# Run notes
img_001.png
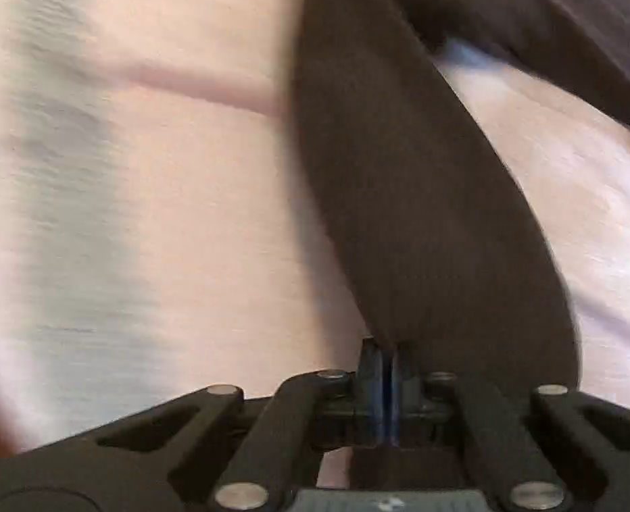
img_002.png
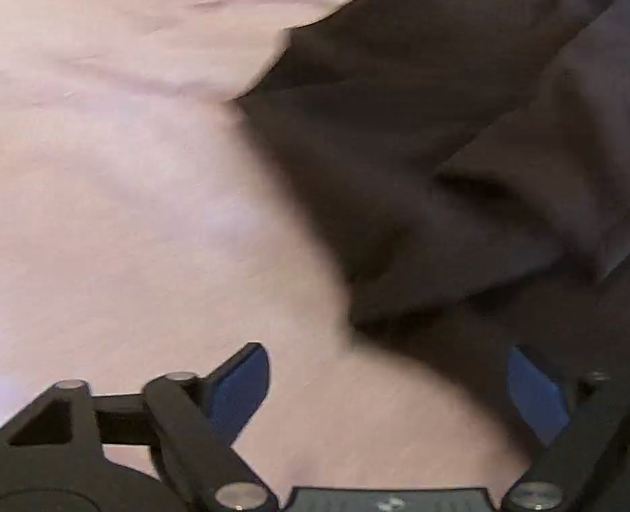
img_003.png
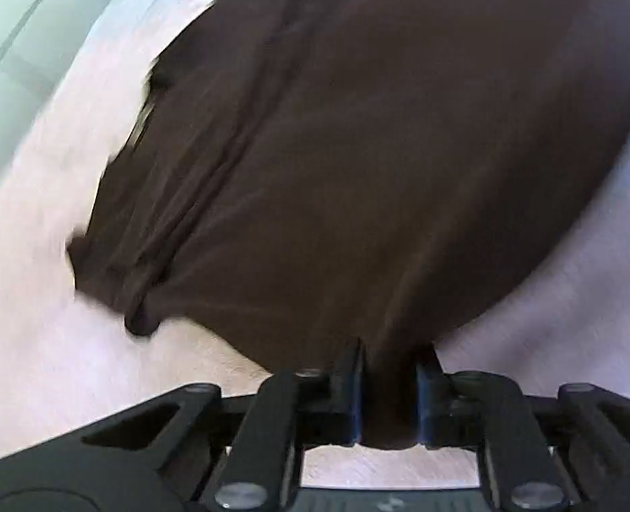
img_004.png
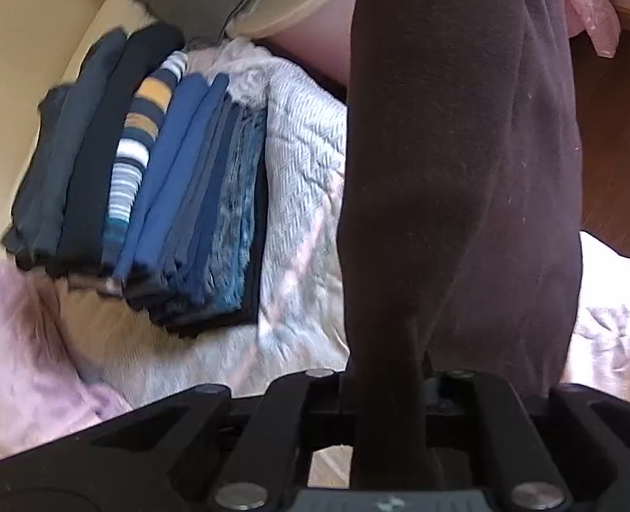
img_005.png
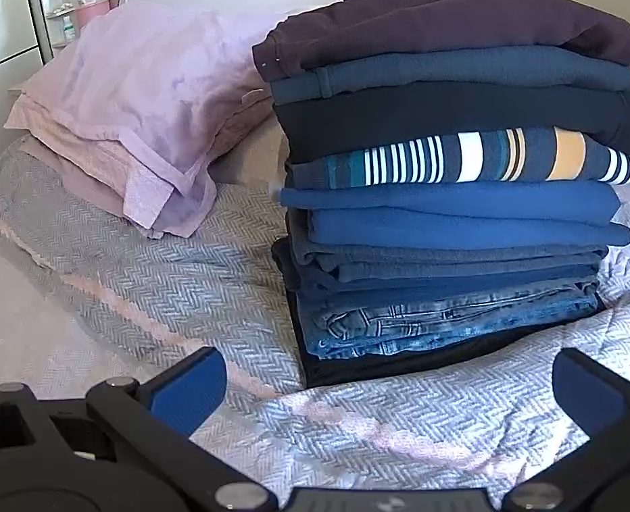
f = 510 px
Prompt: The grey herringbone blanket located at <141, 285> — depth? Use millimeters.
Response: 653

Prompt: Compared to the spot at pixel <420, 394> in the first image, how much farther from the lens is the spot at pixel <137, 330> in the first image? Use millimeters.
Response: 123

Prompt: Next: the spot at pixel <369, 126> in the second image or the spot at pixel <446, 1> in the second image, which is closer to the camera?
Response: spot at pixel <369, 126> in the second image

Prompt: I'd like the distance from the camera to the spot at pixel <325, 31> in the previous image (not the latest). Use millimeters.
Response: 900

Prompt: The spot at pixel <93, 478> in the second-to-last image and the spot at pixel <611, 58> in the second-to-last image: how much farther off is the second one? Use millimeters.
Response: 951

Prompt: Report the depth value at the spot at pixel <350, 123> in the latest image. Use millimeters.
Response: 396

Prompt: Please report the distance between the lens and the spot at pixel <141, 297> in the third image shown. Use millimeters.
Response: 448

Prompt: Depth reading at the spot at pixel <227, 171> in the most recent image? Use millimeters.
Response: 807

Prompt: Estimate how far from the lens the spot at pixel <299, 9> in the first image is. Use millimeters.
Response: 296

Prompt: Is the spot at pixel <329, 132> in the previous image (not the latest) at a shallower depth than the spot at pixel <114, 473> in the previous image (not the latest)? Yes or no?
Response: No.

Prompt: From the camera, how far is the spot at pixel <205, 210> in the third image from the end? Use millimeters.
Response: 442

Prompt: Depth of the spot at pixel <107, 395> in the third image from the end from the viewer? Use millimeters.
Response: 446

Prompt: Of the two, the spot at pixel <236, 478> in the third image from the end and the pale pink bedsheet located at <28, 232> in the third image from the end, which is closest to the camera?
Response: spot at pixel <236, 478> in the third image from the end

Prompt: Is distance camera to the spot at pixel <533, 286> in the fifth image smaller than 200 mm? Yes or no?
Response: No.

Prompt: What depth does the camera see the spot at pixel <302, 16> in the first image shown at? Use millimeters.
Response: 291

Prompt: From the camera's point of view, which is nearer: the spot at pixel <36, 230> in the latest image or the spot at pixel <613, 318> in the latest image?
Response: spot at pixel <613, 318> in the latest image

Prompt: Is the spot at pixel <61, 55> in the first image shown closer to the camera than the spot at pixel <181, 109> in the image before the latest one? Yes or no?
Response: Yes.

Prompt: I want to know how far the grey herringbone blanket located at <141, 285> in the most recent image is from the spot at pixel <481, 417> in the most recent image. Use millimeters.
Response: 451

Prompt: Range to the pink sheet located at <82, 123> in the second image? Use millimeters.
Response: 353

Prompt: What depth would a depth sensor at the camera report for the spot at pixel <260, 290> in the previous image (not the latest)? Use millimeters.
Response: 705

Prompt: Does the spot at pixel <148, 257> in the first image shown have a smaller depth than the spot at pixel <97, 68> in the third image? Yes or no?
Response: Yes.

